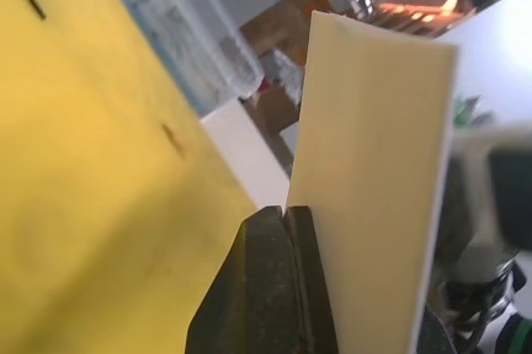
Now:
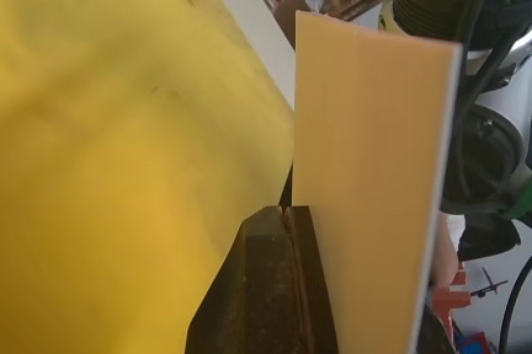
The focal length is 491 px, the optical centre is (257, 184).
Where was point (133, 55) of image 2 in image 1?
[131, 239]
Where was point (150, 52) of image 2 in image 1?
[147, 227]
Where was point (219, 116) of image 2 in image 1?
[212, 274]
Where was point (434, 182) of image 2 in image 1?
on the gripper
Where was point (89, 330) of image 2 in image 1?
out of view
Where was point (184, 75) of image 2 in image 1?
[178, 241]
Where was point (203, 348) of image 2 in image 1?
on the gripper
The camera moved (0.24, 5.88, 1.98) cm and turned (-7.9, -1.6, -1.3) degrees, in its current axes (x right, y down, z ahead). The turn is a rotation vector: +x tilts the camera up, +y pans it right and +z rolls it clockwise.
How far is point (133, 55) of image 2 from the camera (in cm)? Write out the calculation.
Same point in image 1: (131, 239)
Lens distortion: small
Corrected for the turn = (131, 239) rotated by (7.9, 1.6, 1.3) degrees = (146, 168)
Disparity in y = 168 - 55 = 113 px
Pixels from centre = 168 - 184 = -16 px
Depth = (focal length * move down - pixels from centre * move ahead) / disparity = (491 * 5.88 - (-16) * 1.98) / 113 = (2887.08 - (-31.68)) / 113 = 2918.76 / 113 = 25.8 cm
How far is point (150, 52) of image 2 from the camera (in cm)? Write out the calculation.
Same point in image 1: (147, 227)
Lens distortion: small
Corrected for the turn = (147, 227) rotated by (7.9, 1.6, 1.3) degrees = (161, 157)
Disparity in y = 157 - 52 = 105 px
Pixels from centre = 157 - 184 = -27 px
Depth = (focal length * move down - pixels from centre * move ahead) / disparity = (491 * 5.88 - (-27) * 1.98) / 105 = (2887.08 - (-53.46)) / 105 = 2940.54 / 105 = 28.0 cm
